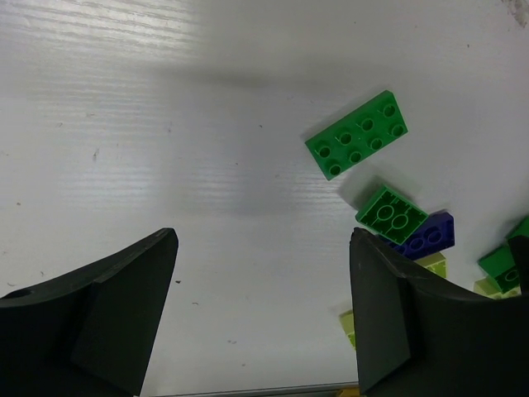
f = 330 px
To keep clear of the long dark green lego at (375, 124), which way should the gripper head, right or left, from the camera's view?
left
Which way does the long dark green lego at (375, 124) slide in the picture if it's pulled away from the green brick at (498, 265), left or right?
left
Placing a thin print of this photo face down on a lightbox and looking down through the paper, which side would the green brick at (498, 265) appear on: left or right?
left
